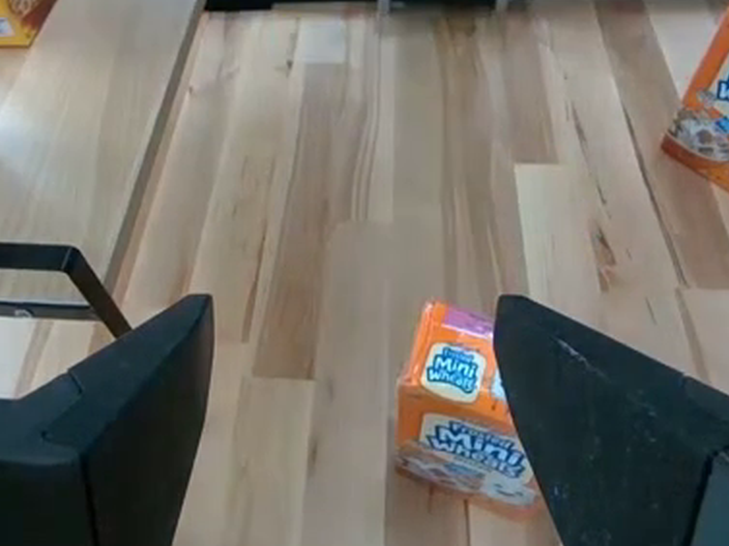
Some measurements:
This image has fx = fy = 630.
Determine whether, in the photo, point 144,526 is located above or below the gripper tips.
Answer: below
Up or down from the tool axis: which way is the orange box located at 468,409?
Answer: down
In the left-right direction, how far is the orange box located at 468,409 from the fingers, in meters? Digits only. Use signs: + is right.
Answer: 0.052
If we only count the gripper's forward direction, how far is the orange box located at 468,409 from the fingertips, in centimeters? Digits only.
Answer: 10.4
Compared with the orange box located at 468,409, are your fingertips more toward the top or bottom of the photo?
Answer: top
